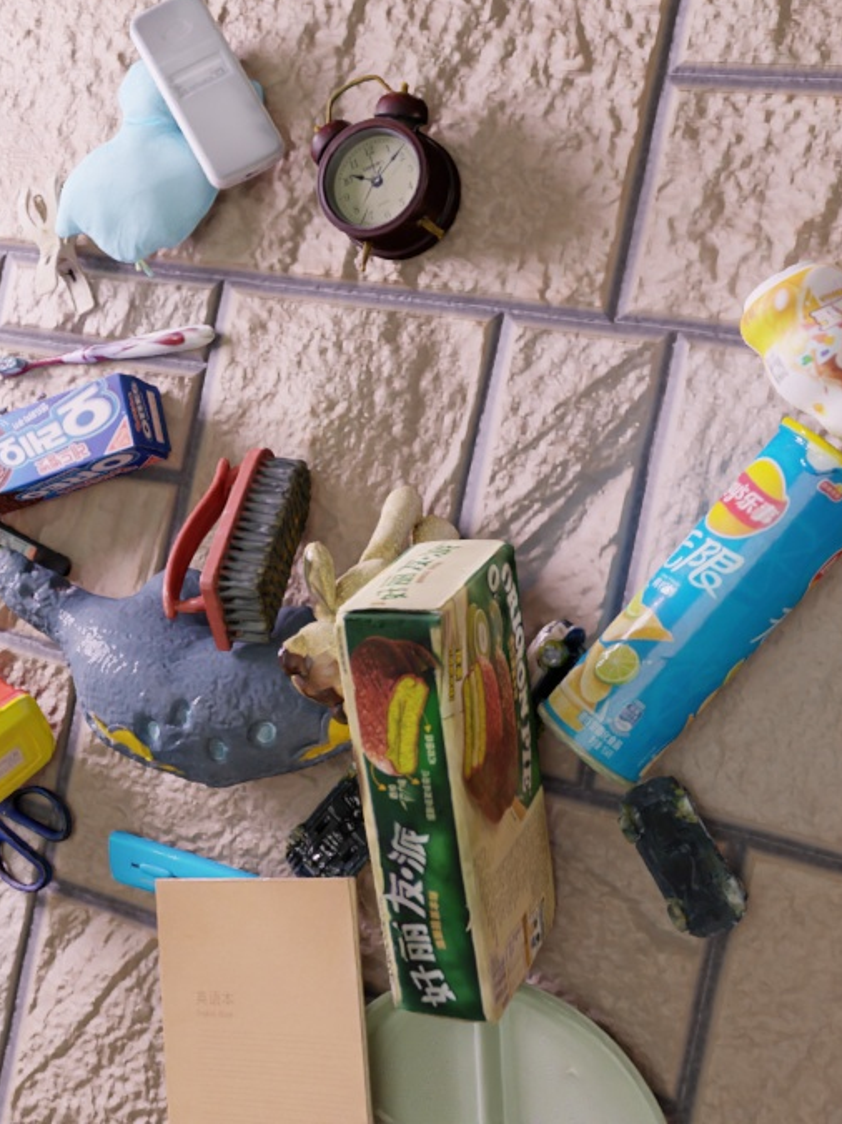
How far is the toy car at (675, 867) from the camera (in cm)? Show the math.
Edge pixels: (641, 782), (723, 933)
True span across the view ≈ 9.5 cm
Span in the image = √((723 − 641)² + (933 − 782)²) = 172 px
Focal length ≈ 1530 px
Distance from the camera = focal length × true span / span in the image = 1530 × 9.5 / 172 = 84.5 cm
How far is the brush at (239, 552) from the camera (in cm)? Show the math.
Edge pixels: (279, 456), (216, 648)
True span across the view ≈ 12.7 cm
Span in the image = √((279 − 216)² + (648 − 456)²) = 202 px
Distance from the camera = focal length × true span / span in the image = 1530 × 12.7 / 202 = 96.2 cm
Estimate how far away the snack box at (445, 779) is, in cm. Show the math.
Edge pixels: (424, 542), (479, 1020)
True span across the view ≈ 26.2 cm
Span in the image = √((479 − 424)² + (1020 − 542)²) = 481 px
Distance from the camera = focal length × true span / span in the image = 1530 × 26.2 / 481 = 83.3 cm
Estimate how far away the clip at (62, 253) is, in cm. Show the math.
Edge pixels: (24, 190), (77, 317)
True span across the view ≈ 9.8 cm
Span in the image = √((77 − 24)² + (317 − 190)²) = 138 px
Distance from the camera = focal length × true span / span in the image = 1530 × 9.8 / 138 = 108.7 cm
